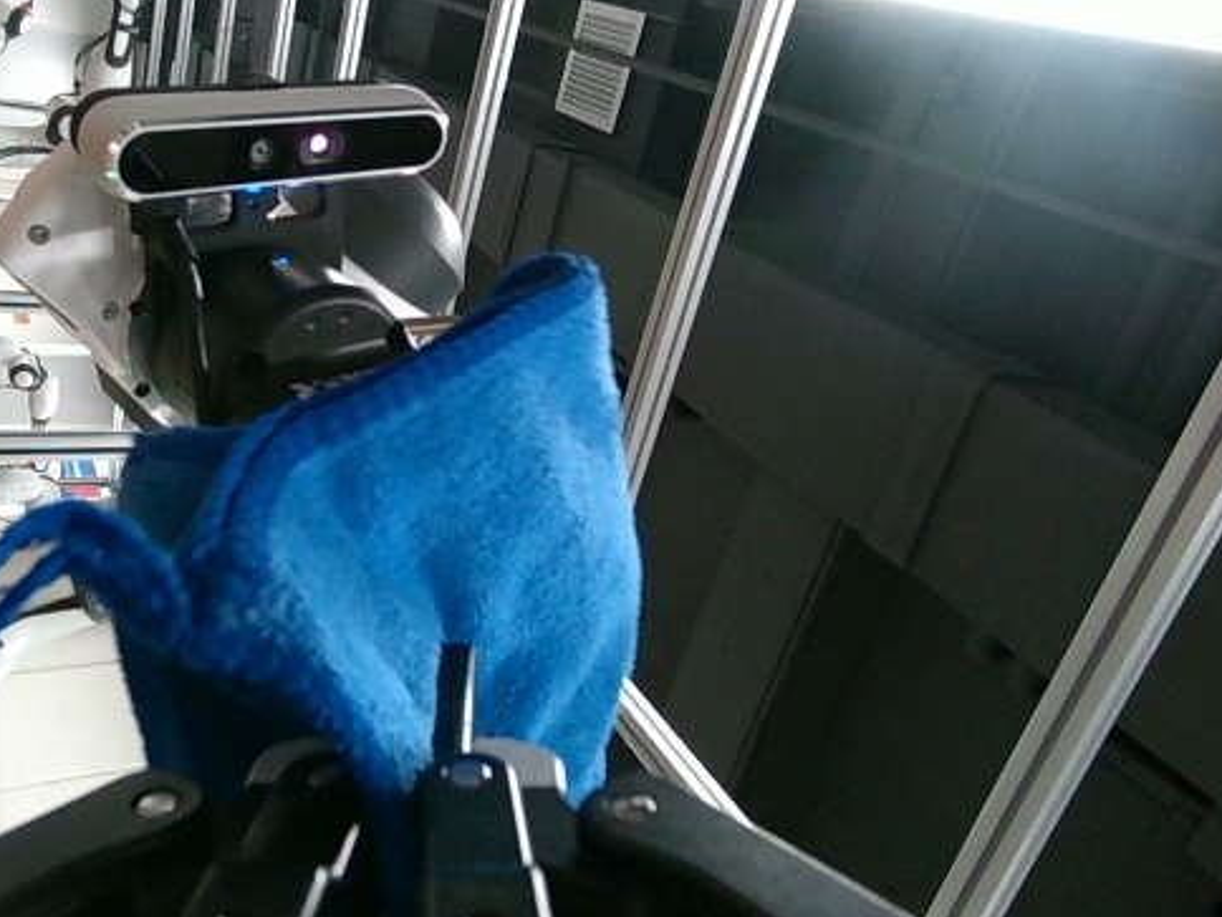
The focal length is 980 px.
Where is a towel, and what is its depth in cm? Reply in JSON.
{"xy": [286, 569], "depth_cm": 12.3}
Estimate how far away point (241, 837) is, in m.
0.104
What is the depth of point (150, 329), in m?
0.321
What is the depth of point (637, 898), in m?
0.104
